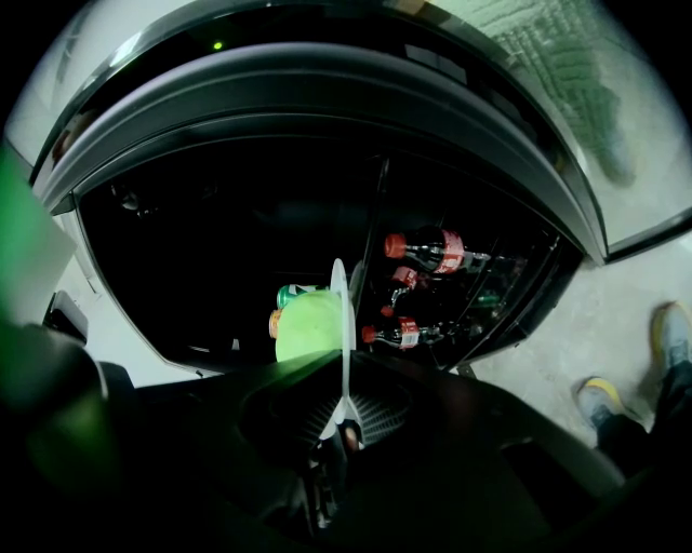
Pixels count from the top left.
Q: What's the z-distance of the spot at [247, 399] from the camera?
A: 0.038m
